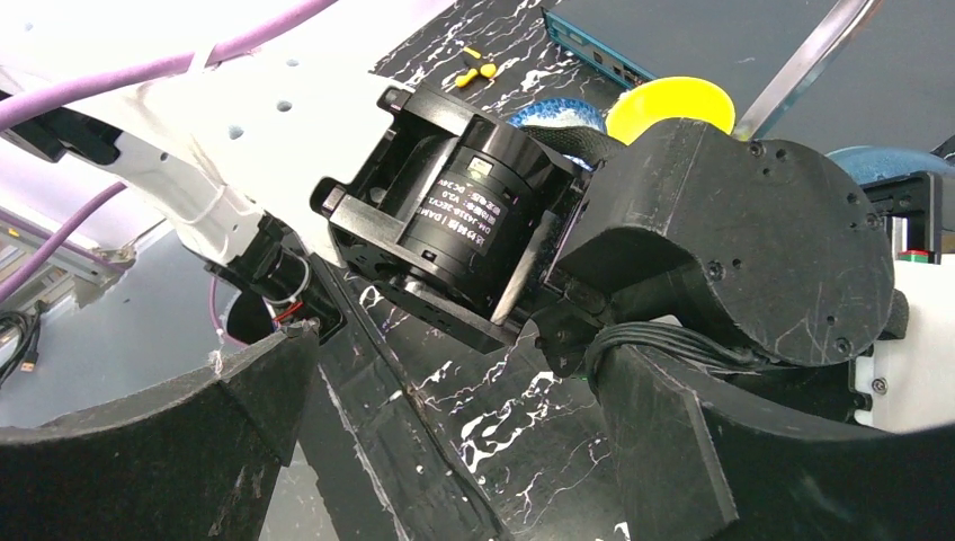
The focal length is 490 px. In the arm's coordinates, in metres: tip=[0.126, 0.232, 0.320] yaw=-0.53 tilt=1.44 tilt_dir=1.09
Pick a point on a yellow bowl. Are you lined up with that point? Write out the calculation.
Yellow bowl: pixel (671, 96)
Spot straight below the gripper: (592, 484)
Error right in the picture ≈ 0.133 m
Error up in the picture ≈ 0.335 m
Picture right, in the arm's axes = (cos(yaw), sin(yaw)) = (cos(-0.53), sin(-0.53)) = (0.863, -0.506)
Picture up, in the arm's axes = (-sin(yaw), cos(yaw)) = (0.506, 0.863)
Move = error right × picture right + error up × picture up = 0.133 × (0.863, -0.506) + 0.335 × (0.506, 0.863) = (0.284, 0.222) m
Target = tip + move = (0.126, 0.232) + (0.284, 0.222) = (0.410, 0.454) m
Length of the move = √(0.284² + 0.222²) = 0.360 m
Lined up (within 0.02 m)? 0.360 ≥ 0.02, so no
